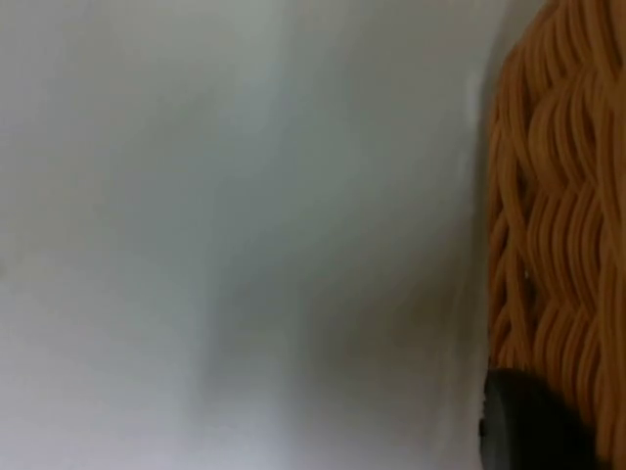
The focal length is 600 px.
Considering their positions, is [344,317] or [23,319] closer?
[23,319]

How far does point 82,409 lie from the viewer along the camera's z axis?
0.133 m

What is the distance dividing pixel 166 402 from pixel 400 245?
0.070 m

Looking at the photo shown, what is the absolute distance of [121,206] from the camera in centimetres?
13.3

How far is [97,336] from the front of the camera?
0.133m

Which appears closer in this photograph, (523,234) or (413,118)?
(523,234)

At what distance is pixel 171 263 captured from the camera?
0.137m

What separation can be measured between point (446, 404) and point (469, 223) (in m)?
0.051

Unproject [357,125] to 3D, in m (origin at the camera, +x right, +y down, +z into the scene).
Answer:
(0.010, -0.030, 0.152)

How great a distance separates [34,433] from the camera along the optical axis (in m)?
0.130

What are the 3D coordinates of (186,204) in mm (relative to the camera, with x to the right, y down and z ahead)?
(-30, -10, 138)

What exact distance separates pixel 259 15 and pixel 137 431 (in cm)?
10.0

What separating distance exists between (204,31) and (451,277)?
0.089 meters

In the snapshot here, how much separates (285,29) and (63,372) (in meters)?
0.093

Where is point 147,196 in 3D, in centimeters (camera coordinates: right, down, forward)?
(-3.8, -1.1, 13.5)

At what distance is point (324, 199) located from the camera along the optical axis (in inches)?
5.90

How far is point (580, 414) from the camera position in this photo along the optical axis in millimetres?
113

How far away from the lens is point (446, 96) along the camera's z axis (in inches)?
6.31

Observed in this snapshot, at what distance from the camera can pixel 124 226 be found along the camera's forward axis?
13.4 centimetres

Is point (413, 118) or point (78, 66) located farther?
point (413, 118)
